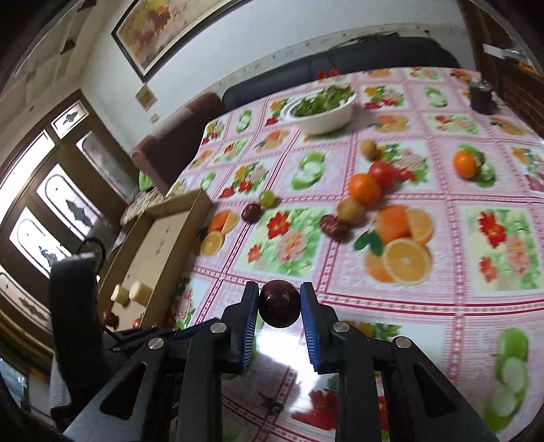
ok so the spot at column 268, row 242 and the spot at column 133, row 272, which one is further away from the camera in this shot the spot at column 133, row 272
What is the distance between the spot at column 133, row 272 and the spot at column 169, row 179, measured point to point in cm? 121.7 centimeters
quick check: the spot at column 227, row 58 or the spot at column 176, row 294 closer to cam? the spot at column 176, row 294
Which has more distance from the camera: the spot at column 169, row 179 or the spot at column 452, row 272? the spot at column 169, row 179
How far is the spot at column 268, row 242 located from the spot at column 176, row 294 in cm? 14.7 centimeters
